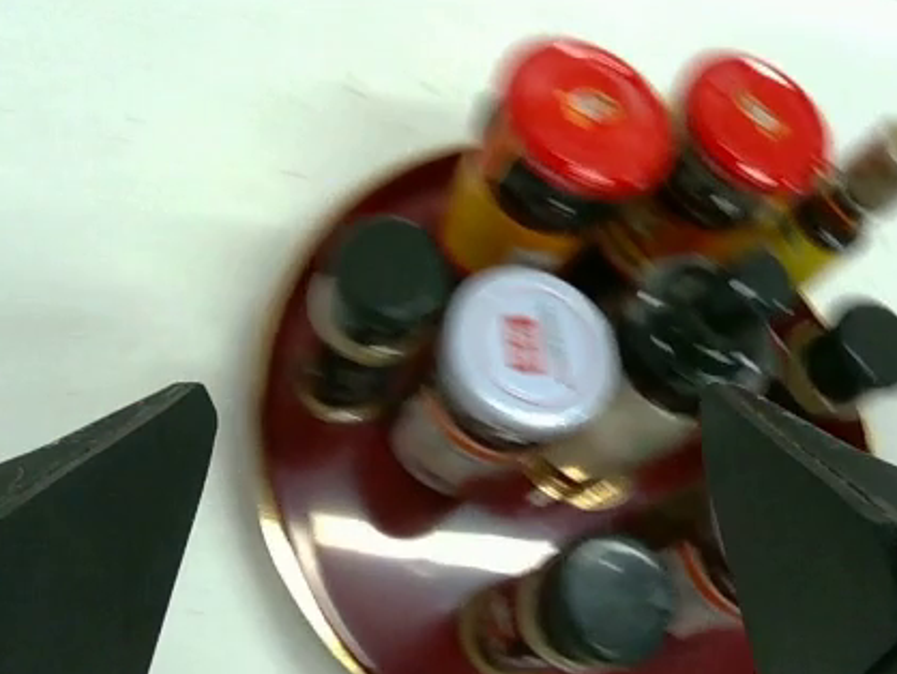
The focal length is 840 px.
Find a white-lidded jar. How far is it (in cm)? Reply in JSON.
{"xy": [526, 368], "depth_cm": 28.7}
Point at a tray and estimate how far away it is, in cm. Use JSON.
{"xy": [378, 557], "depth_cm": 33.8}
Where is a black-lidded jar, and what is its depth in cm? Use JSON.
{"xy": [374, 303], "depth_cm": 26.8}
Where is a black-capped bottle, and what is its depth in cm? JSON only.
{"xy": [850, 361], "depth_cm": 32.6}
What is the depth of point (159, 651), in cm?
30.1
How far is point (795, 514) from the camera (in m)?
0.107
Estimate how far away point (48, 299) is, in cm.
34.4
